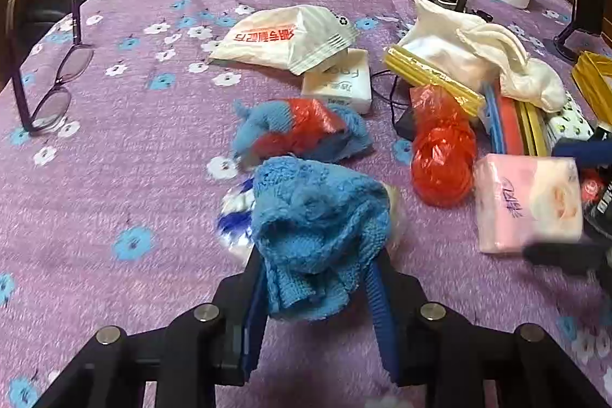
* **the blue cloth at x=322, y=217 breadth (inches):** 1.6
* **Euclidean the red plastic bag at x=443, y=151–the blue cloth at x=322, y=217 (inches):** 4.2
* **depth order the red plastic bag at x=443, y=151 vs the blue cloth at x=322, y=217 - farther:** red plastic bag
